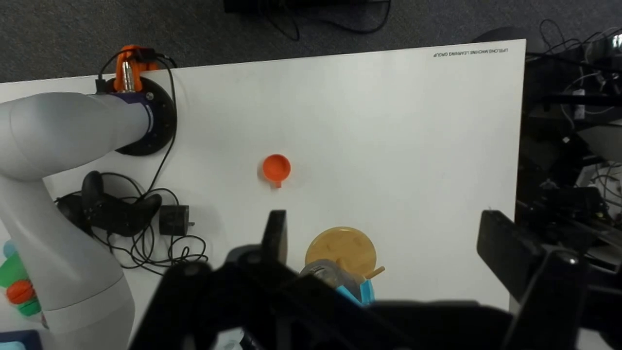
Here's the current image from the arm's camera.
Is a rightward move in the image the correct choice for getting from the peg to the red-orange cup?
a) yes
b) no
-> b)
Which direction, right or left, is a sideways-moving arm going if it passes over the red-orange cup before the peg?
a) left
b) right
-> b)
